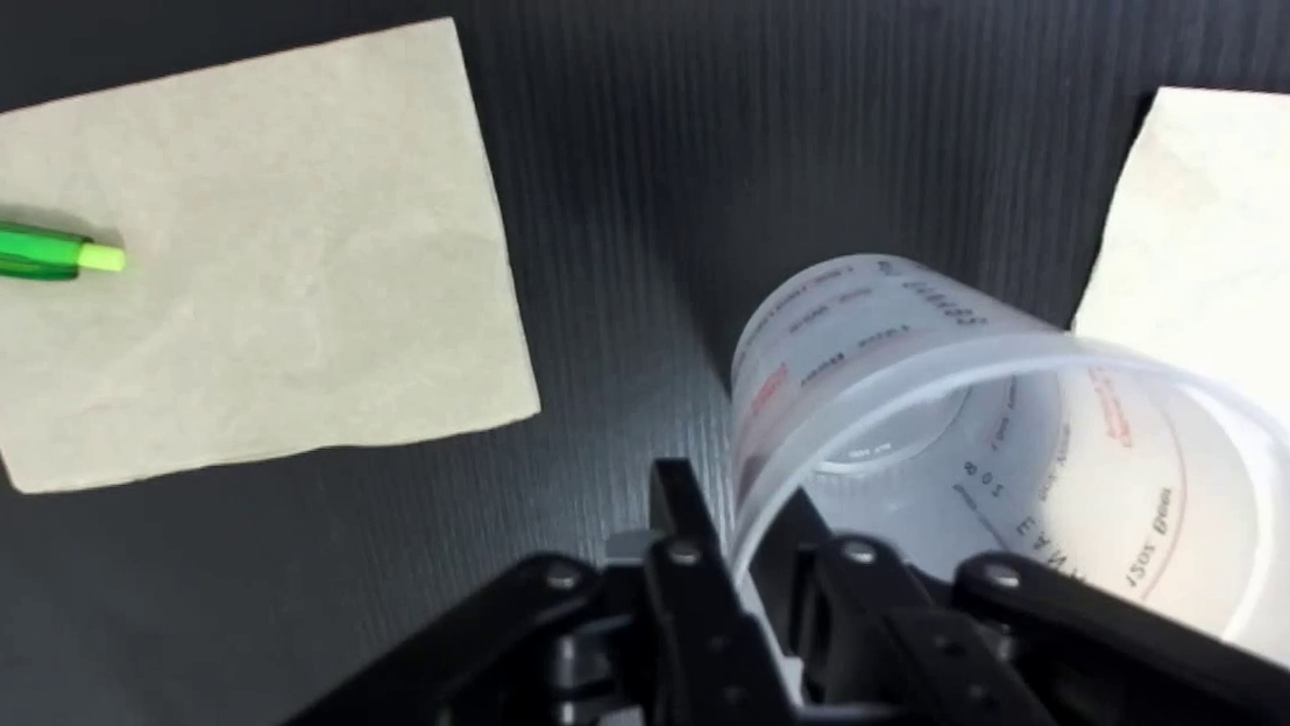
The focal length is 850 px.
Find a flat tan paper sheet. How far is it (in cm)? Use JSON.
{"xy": [274, 289], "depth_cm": 23.3}
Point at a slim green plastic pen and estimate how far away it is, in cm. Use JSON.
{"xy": [1, 241], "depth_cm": 22.6}
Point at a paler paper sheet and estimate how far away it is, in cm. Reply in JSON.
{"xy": [1197, 223], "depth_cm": 21.1}
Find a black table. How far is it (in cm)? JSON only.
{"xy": [614, 175], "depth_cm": 21.5}
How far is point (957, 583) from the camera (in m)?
0.12
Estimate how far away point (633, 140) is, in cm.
21.2
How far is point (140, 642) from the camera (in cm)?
29.1
